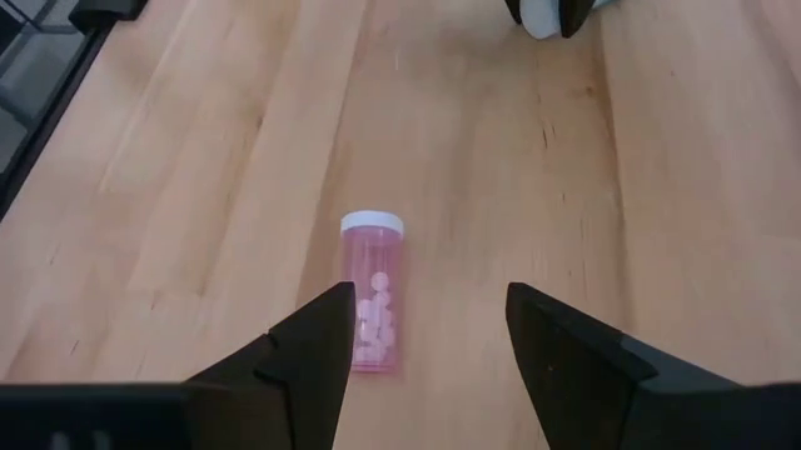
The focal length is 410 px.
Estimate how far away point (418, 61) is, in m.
0.230
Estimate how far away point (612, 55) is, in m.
0.208
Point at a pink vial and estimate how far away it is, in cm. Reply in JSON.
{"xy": [371, 226], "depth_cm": 16.4}
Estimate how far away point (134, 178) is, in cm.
23.1
